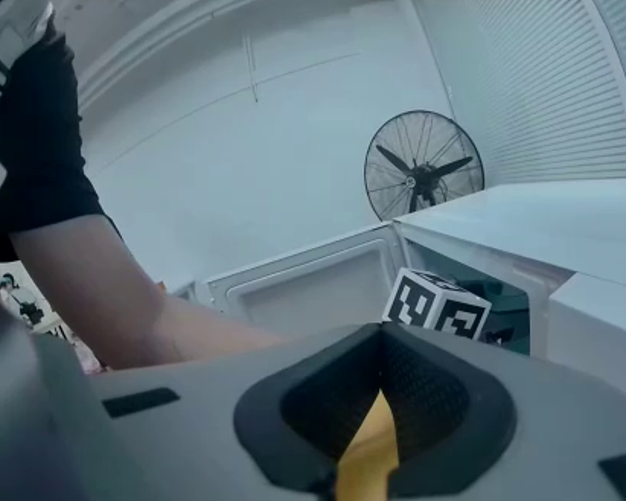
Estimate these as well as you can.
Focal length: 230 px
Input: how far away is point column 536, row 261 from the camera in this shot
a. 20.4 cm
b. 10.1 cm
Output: b. 10.1 cm
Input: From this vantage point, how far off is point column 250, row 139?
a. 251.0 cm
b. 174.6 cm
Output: b. 174.6 cm
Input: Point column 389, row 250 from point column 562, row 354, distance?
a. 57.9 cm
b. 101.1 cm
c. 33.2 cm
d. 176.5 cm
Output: c. 33.2 cm
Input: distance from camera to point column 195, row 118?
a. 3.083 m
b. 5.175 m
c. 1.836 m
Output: c. 1.836 m
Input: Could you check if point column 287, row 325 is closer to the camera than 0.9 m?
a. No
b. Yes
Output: b. Yes
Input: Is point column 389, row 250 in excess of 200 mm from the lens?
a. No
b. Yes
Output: b. Yes
